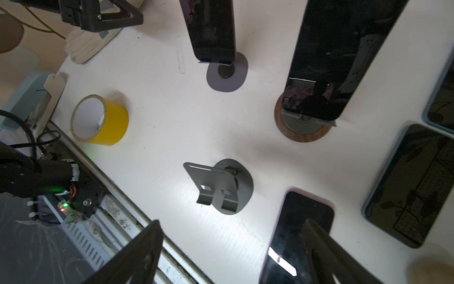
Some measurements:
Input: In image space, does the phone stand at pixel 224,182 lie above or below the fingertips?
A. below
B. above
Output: B.
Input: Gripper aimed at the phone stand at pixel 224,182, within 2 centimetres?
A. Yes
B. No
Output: B.
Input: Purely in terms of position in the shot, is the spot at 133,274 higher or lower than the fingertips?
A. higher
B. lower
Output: B.
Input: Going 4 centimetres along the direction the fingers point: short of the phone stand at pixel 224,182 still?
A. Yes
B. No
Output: A.
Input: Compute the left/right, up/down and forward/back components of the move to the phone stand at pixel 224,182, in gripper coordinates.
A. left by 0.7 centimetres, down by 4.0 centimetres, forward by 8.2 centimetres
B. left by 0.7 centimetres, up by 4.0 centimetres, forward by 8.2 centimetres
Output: A.
